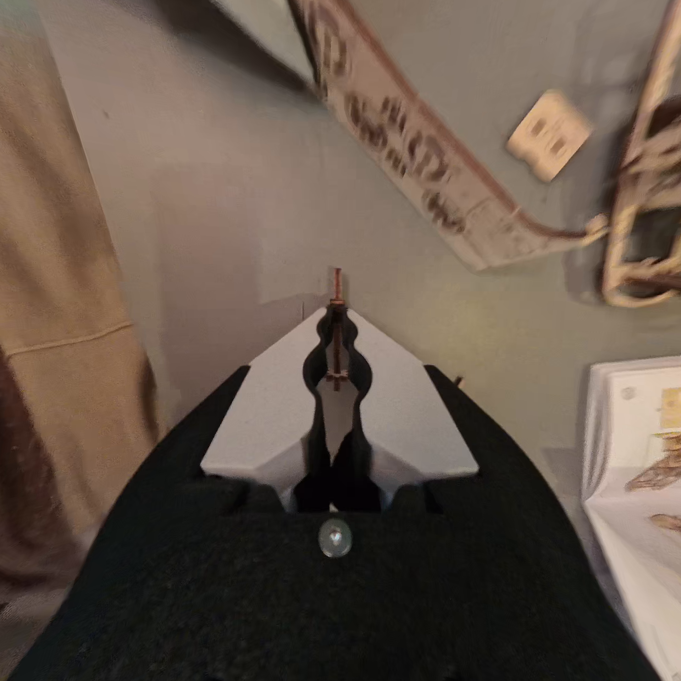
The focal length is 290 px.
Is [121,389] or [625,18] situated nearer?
[625,18]

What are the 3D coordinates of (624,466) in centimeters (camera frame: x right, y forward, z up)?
(15.9, 16.0, -7.1)

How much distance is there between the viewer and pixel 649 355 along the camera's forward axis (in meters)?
0.162

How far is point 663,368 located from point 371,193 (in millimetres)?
179

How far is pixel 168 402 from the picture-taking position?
17.2cm

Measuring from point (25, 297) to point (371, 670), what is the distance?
25.7 centimetres

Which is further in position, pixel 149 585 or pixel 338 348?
pixel 338 348

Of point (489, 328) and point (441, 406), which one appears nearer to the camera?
point (441, 406)

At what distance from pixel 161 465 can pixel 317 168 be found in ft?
0.463

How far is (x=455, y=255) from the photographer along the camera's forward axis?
0.152m

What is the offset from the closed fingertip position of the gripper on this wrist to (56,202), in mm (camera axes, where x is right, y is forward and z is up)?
(-170, 20, 68)

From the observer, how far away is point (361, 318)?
12.2 cm

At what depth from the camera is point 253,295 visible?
158 millimetres

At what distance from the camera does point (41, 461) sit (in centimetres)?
20.0

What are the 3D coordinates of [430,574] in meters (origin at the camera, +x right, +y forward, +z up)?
(0.014, 0.045, -0.037)

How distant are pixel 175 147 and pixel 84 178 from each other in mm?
76

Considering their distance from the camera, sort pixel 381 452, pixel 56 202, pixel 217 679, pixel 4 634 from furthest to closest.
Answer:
1. pixel 4 634
2. pixel 56 202
3. pixel 381 452
4. pixel 217 679

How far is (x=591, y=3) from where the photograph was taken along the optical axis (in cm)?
12.5

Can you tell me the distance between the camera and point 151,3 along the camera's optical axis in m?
0.128

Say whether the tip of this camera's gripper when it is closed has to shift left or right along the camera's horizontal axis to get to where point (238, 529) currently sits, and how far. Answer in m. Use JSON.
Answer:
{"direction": "left", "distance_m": 0.017}

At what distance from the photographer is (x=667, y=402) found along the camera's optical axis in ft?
0.497

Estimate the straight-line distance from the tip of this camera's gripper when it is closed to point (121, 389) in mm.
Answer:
158

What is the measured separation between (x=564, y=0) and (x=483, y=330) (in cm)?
14.8

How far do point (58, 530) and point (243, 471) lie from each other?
0.262 m

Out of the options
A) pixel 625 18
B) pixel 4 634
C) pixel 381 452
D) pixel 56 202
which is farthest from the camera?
pixel 4 634

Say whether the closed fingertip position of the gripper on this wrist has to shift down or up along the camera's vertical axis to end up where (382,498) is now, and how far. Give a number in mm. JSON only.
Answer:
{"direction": "down", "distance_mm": 107}

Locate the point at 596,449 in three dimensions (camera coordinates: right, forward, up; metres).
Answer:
(0.149, 0.167, -0.064)
